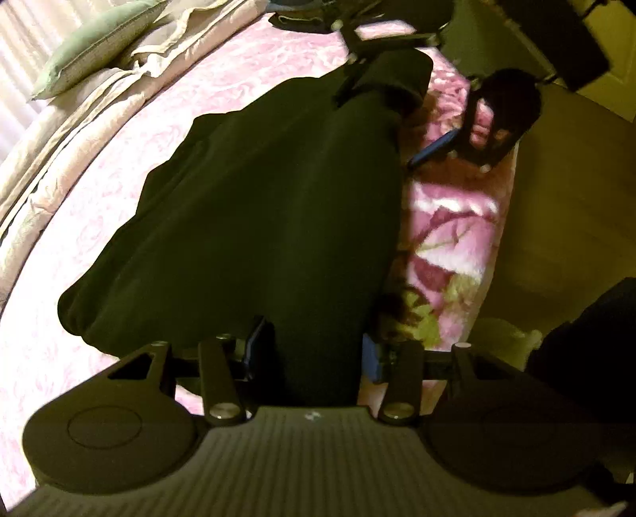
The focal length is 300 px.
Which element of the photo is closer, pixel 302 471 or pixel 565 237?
pixel 302 471

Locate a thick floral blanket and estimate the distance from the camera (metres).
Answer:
(449, 239), 0.202 metres

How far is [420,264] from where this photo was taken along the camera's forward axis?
200 millimetres

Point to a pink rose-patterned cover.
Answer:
(247,60)

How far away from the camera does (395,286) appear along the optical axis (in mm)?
200

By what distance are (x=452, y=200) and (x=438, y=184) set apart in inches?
0.73

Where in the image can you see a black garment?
[258,207]

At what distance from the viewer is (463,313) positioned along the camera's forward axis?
0.182 metres

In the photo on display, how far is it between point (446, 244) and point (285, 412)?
0.178m

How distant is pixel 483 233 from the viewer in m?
0.196

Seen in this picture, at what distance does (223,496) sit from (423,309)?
17.6 centimetres

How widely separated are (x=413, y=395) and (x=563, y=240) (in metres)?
0.893

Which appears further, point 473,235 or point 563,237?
point 563,237

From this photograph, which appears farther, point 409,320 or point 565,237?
point 565,237

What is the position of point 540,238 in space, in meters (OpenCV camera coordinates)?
(0.628, -0.063, 0.654)

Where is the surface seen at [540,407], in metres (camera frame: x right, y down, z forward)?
(0.054, 0.036, 0.049)

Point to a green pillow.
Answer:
(92, 44)

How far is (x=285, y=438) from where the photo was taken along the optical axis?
5.2 cm

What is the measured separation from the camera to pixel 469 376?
6.8cm

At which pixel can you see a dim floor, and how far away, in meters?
(565,207), 0.658 meters

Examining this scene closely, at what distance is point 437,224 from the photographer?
20.8cm

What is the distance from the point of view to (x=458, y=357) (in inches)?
3.18
